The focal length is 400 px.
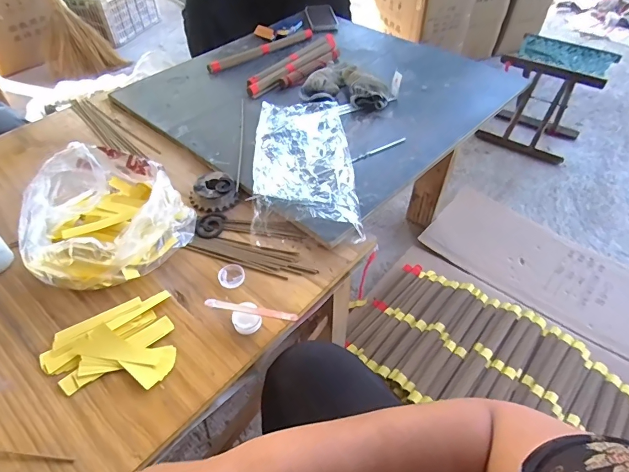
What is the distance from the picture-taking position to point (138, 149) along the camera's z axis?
2.533 feet

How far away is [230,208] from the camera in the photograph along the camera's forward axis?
2.182 feet

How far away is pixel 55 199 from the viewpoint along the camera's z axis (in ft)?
1.97

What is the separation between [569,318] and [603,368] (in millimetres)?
195

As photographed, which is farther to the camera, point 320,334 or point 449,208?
point 449,208

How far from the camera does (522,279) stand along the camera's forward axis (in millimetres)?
1086

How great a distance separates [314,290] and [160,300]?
0.702ft

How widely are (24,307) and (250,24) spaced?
1118 millimetres

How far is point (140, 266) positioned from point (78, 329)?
113 millimetres

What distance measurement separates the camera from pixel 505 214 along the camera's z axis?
1.21 meters

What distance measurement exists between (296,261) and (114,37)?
2.04 meters

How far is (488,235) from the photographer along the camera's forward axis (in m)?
1.16

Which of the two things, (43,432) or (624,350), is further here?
(624,350)

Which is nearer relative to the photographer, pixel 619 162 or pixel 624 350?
pixel 624 350

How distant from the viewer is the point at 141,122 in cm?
83.2

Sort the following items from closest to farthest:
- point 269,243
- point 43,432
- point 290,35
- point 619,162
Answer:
point 43,432 < point 269,243 < point 290,35 < point 619,162

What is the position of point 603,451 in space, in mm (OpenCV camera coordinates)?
(160, 119, 232)

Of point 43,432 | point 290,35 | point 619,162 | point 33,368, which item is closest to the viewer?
point 43,432

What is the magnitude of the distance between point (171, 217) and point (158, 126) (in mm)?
303

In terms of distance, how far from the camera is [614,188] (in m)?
1.31

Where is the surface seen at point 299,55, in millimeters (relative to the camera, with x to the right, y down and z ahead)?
(-40, -449, 999)

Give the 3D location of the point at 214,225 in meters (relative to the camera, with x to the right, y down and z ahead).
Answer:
(-0.161, -0.016, 0.635)

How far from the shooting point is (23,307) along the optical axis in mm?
531
